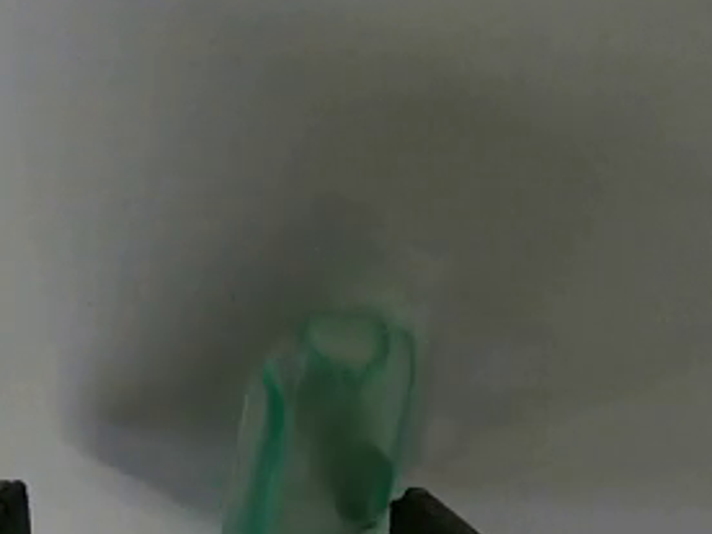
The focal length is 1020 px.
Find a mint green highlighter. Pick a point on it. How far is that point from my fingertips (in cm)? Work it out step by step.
Where the fingertips would meet: pixel (204, 507), depth ~ 14.9 cm
Mint green highlighter: pixel (328, 408), depth ~ 12.7 cm
Forward = object depth - fingertip depth = 12.7 - 14.9 = -2.2 cm
Right of the fingertips ~ 1.6 cm
Down from the fingertips ~ -1.5 cm
Total distance = sqrt(forward**2 + right**2 + down**2) = sqrt((-2.2)**2 + 1.6**2 + (-1.5)**2) = 3.1 cm
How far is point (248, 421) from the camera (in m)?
0.139
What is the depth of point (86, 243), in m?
0.126
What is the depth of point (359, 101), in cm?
10.2
